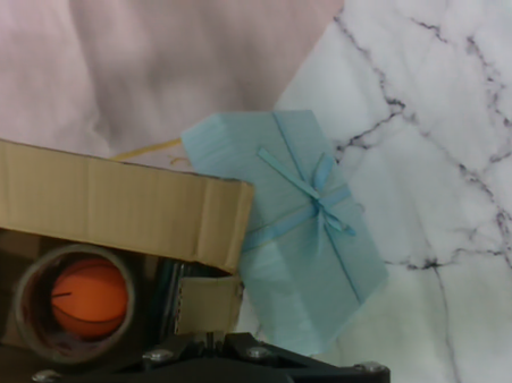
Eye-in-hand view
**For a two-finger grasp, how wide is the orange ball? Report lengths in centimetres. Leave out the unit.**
5.6

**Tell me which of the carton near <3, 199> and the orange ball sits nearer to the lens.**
carton

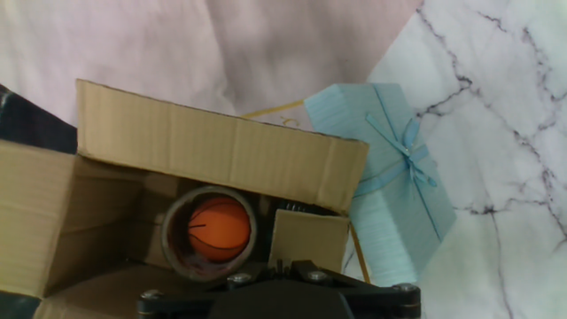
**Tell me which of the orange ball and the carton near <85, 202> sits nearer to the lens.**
carton

